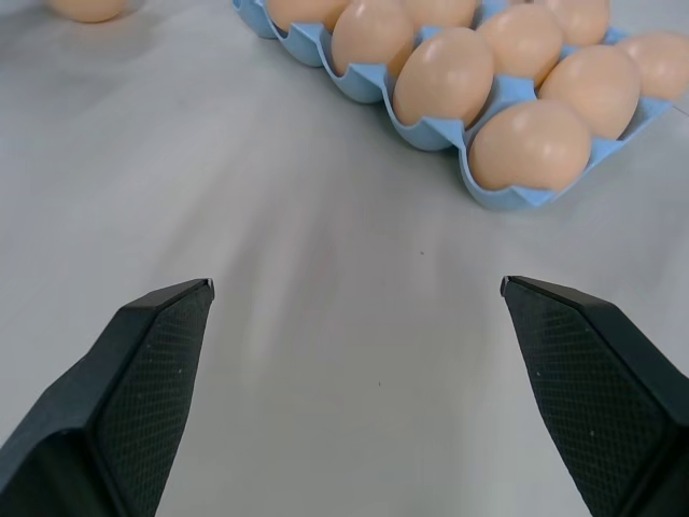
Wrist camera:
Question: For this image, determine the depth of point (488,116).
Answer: 7.0 in.

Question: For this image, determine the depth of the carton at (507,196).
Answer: 6.4 in.

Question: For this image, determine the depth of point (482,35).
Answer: 7.3 in.

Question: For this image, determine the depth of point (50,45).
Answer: 9.6 in.

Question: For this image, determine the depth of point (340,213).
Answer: 7.1 in.

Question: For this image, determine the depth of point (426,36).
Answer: 7.8 in.

